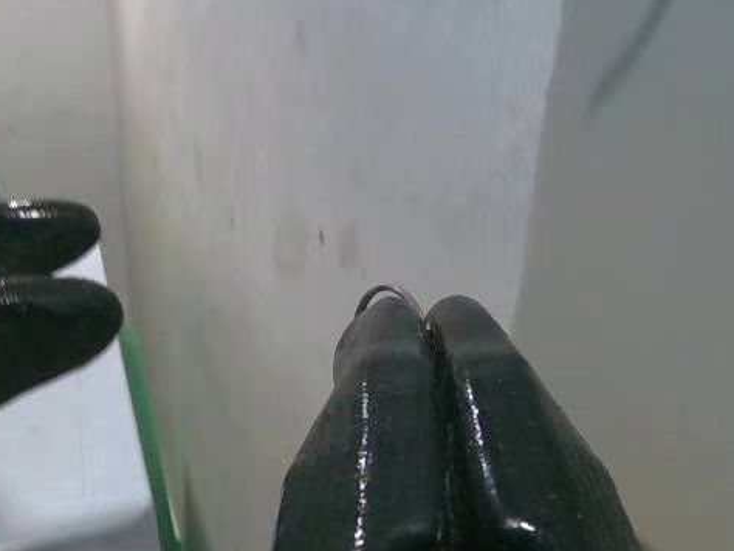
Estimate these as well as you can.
Does the spot at (547, 53) appear deeper in the image than the spot at (500, 338)? Yes or no? -> yes
Which is the more faraway one, the spot at (37, 519) or the spot at (225, 183)? Reply in plain English. -> That's the spot at (225, 183).
Could you estimate how much farther the spot at (242, 143) is from the camera than the spot at (552, 237), in cm? A rough figure will do. Reply in plain English. -> Just about 34 cm.
63 cm: is the spot at (383, 246) farther than that from the camera? Yes or no? -> no
